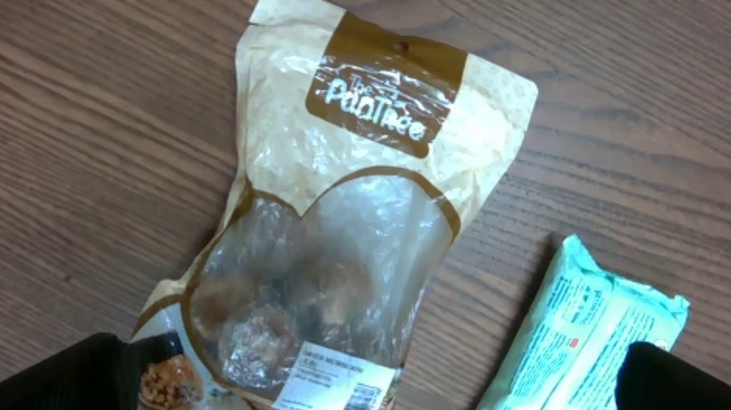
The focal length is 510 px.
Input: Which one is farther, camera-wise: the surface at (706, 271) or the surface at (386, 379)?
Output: the surface at (706, 271)
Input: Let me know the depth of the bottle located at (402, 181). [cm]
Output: not in frame
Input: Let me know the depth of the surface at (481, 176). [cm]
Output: roughly 26.7 cm
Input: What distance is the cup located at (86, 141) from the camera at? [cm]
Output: cup not visible
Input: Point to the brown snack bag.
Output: (339, 216)
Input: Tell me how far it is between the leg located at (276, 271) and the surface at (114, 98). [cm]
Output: leg not found
